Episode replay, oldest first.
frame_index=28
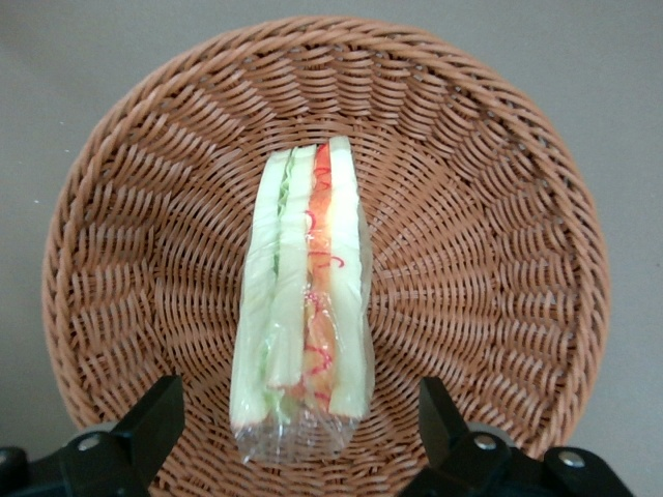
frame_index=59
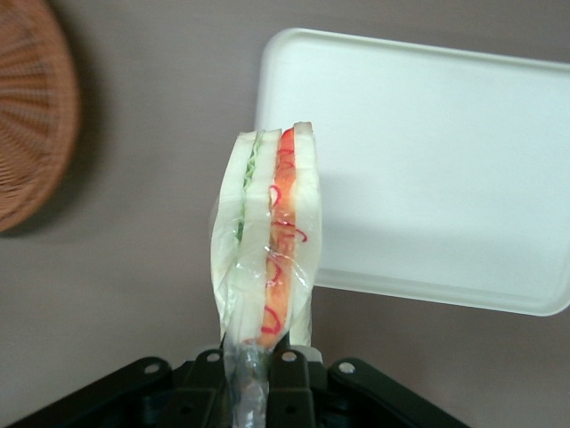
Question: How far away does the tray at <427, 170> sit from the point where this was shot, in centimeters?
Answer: 37.3cm.

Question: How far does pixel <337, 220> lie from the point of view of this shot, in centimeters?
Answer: 38.9cm.

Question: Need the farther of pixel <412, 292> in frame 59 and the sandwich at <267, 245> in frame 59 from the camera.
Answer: Pixel <412, 292> in frame 59.

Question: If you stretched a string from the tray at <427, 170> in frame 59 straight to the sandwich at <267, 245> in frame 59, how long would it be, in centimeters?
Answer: 28.6cm.

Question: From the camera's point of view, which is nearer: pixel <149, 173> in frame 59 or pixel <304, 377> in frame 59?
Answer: Pixel <304, 377> in frame 59.

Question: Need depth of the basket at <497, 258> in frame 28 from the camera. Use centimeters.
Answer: 24.5cm.

